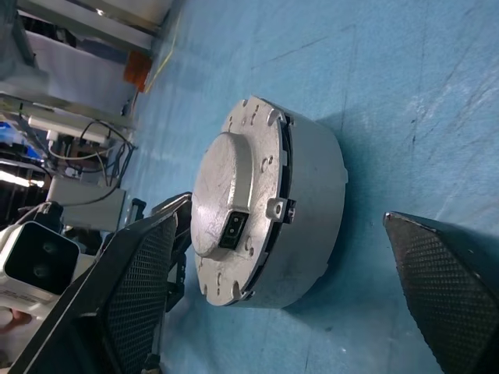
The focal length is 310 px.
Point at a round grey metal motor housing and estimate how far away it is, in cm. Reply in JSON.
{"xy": [269, 192], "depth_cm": 9.9}
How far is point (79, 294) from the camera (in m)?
0.061
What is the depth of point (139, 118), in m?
0.831
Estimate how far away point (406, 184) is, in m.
0.105
